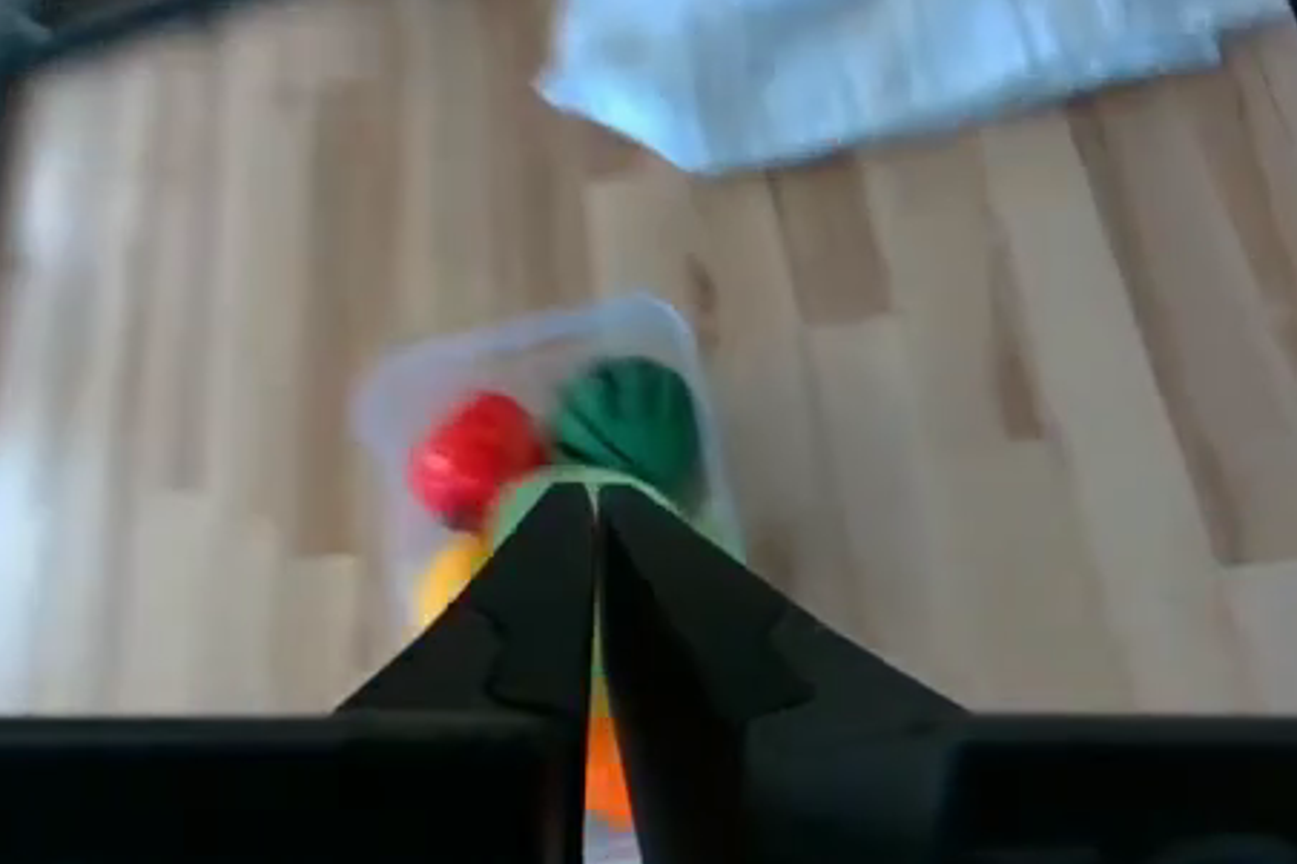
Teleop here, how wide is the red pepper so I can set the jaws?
It's about 0.038m across.

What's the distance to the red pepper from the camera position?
Its depth is about 0.392m.

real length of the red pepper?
0.058m end to end.

